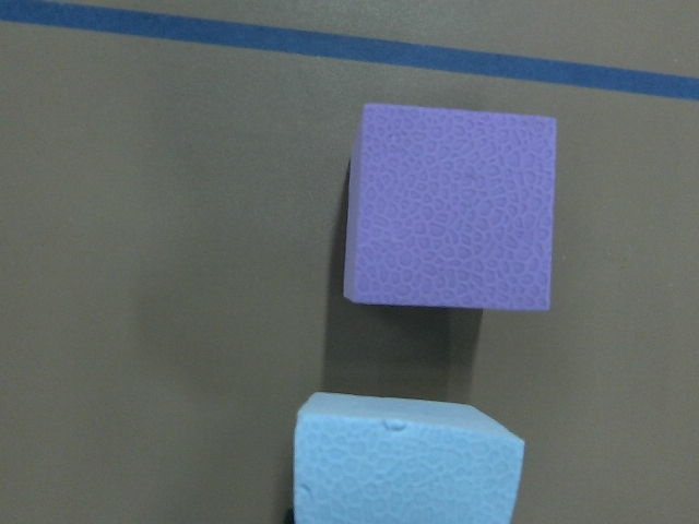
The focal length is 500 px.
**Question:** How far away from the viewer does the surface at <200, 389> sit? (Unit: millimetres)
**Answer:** ~207 mm

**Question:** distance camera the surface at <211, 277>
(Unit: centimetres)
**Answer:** ~20.8 cm

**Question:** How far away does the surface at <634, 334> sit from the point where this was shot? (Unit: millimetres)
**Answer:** ~220 mm

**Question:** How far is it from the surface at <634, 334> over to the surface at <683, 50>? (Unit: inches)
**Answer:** ~5.1 in

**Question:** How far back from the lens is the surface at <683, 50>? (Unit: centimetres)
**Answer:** ~22.4 cm

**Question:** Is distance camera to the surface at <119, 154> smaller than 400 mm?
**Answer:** Yes

